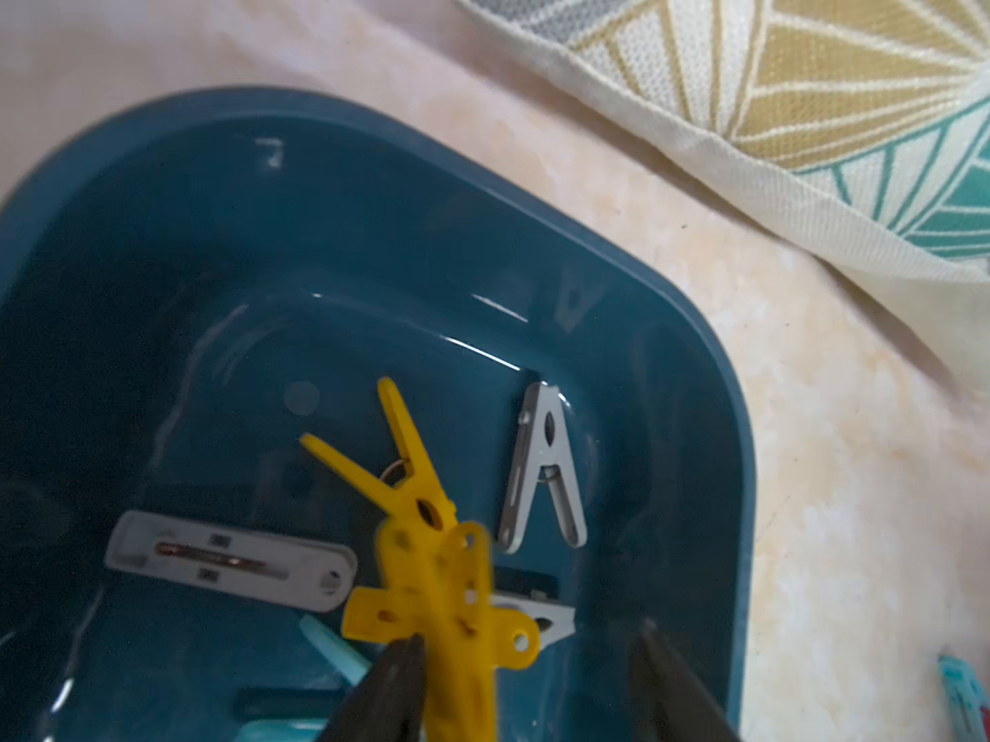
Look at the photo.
the patterned pillow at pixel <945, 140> horizontal offset from tool tip:
right 117 millimetres
the yellow clothespin at pixel <496, 641> sideways distance from gripper:
left 7 millimetres
remaining TCP advance to the patterned pillow:
81 millimetres
the yellow clothespin at pixel <496, 641> camera range:
122 millimetres
